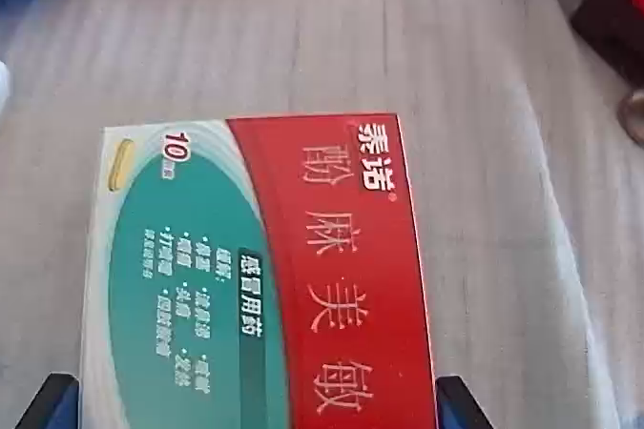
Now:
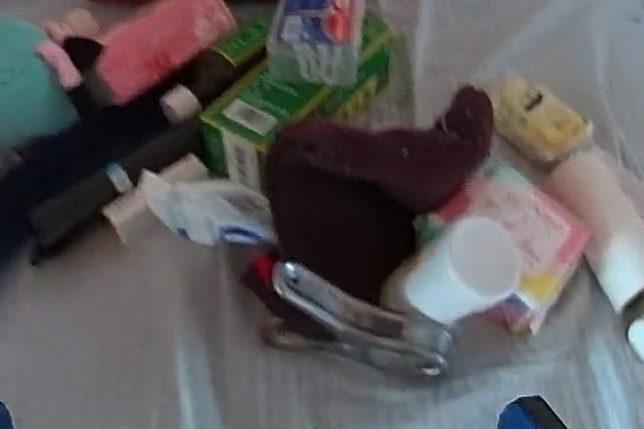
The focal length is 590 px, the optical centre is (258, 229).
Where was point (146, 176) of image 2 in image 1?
out of view
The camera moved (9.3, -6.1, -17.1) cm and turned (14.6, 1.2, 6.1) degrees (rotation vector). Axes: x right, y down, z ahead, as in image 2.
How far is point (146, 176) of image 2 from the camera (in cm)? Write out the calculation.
Same point in image 1: out of view, so can't triangulate
Depth ≈ 36.0 cm
